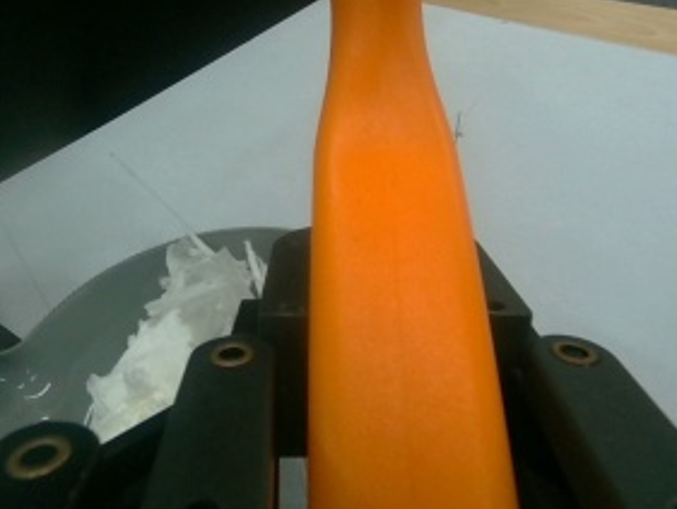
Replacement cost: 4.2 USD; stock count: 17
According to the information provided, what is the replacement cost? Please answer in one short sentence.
The replacement cost is 4.2 USD.
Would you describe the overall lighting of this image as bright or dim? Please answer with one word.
Dim
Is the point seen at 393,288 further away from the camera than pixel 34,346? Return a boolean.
False
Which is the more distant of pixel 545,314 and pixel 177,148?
Pixel 177,148.
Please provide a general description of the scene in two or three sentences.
A dark gripper is positioned around a smooth orange object resembling a handle, which fills the centre of the view. Behind it, to the left, a grey dish holds a crumpled, translucent white material. Both are seen against a pale, flat surface.
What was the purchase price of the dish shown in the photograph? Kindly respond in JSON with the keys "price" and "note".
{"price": null, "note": "The purchase price cannot be determined from the photograph."}
